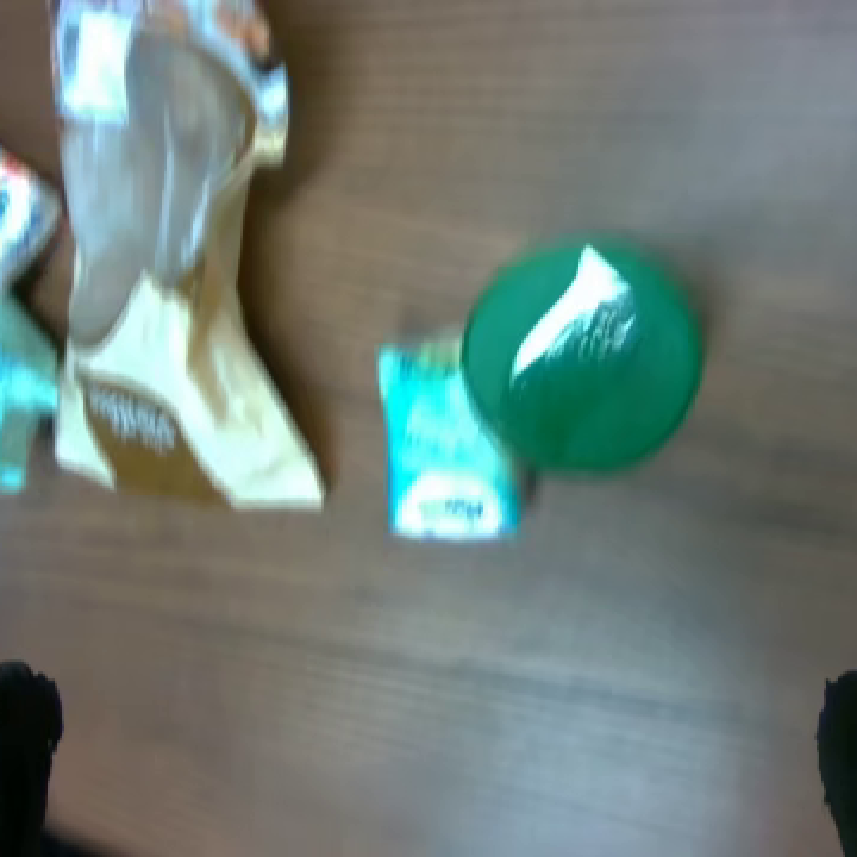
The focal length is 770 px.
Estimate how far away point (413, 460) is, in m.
0.289
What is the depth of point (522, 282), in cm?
20.9
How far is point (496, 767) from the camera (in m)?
0.338
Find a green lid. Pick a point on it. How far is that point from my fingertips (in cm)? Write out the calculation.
Where the fingertips would meet: at (451, 708), depth ~ 9.5 cm
Green lid: at (584, 336), depth ~ 20.7 cm
Ahead = object depth - fingertip depth = 20.7 - 9.5 = 11.2 cm
Right of the fingertips ~ 3.5 cm
Down from the fingertips ~ -5.8 cm
Distance = sqrt(ahead**2 + right**2 + down**2) = sqrt(11.2**2 + 3.5**2 + (-5.8)**2) = 13.1 cm
